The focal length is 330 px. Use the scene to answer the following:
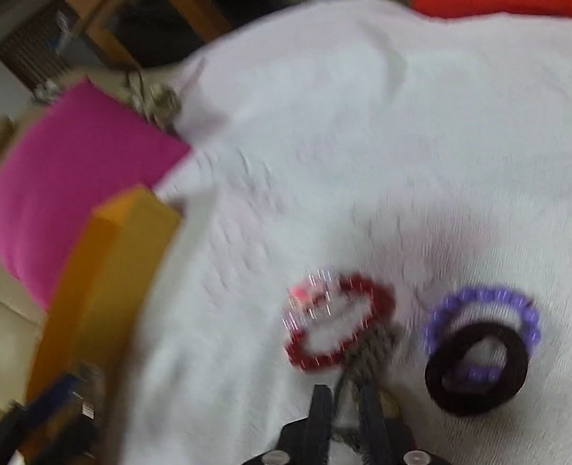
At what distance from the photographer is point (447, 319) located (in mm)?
149

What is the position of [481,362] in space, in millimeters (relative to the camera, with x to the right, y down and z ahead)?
(91, 58, 126)

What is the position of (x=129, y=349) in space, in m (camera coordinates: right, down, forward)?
(-0.162, 0.107, 0.293)

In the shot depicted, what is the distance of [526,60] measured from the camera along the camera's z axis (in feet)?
0.809

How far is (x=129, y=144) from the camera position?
1.650 feet

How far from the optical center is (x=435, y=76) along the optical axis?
0.962 ft

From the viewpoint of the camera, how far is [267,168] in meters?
0.332

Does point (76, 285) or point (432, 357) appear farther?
point (76, 285)

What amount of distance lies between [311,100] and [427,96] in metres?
0.155

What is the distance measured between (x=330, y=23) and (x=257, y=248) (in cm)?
37.7

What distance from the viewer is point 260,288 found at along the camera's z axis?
24.1 cm

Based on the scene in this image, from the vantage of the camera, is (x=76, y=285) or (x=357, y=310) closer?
(x=357, y=310)

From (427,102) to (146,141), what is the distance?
0.436 m

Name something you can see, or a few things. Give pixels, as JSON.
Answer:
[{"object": "black hair tie", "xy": [478, 368]}, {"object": "grey watch band", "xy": [373, 354]}, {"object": "purple bracelet", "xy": [481, 306]}]

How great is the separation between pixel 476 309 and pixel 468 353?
0.078 ft

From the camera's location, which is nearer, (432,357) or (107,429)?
(432,357)

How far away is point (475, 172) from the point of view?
0.191 metres

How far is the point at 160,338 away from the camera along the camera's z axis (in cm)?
27.2
